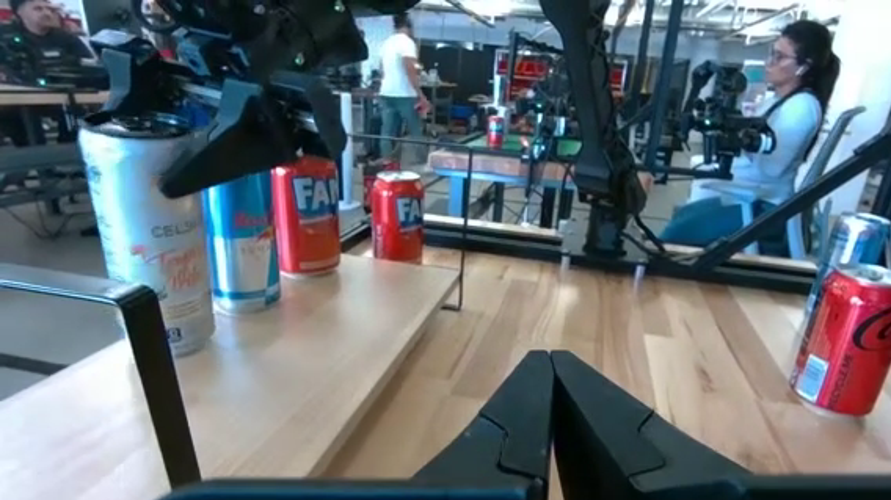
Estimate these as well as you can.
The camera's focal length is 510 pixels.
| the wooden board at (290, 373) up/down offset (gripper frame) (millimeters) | down by 119 |
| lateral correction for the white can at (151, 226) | left |
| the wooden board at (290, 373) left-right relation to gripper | left |
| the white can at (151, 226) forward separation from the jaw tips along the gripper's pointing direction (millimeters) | 201 |
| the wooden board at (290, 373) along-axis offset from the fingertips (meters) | 0.208 |
